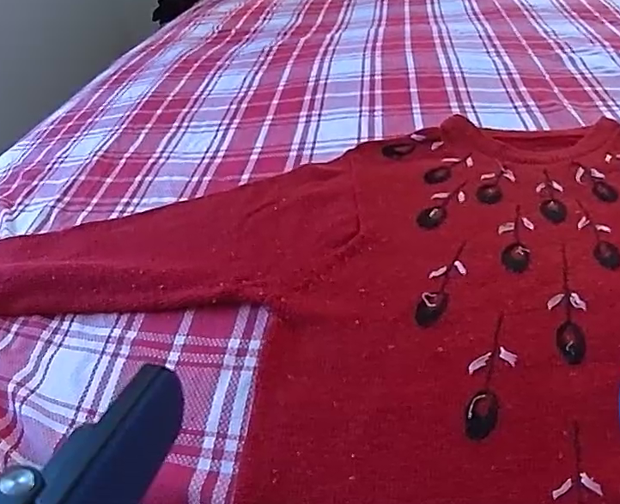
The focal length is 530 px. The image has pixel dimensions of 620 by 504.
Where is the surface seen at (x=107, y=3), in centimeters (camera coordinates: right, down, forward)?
(-78.7, -89.5, 171.0)

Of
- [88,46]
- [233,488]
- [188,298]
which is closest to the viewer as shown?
[233,488]

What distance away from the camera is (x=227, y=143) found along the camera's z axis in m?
0.520

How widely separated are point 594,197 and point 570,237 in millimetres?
50

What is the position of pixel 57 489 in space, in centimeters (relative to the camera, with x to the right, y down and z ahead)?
(-4.2, 3.8, 7.3)

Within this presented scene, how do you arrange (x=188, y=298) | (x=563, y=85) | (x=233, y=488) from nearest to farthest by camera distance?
1. (x=233, y=488)
2. (x=188, y=298)
3. (x=563, y=85)

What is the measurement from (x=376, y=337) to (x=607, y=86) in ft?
1.302

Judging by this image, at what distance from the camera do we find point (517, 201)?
0.355 metres

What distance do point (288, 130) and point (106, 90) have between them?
15.72 inches

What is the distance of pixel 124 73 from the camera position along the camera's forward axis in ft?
2.630

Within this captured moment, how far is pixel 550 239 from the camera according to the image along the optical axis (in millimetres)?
316

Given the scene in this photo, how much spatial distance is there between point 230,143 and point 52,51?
140.7 cm

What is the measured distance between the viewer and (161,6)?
5.820 feet

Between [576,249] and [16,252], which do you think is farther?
[16,252]

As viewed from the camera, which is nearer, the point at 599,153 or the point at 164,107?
the point at 599,153

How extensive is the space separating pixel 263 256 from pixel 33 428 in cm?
19.6

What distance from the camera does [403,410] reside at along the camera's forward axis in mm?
251

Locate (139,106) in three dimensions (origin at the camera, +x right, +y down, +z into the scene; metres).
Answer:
(-0.230, -0.185, 0.654)

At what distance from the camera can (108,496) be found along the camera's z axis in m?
0.082

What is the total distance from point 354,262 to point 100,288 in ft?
0.617

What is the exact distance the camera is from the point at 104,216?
0.457 m

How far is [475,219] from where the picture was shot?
350 mm

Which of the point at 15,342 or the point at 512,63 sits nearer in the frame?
the point at 15,342
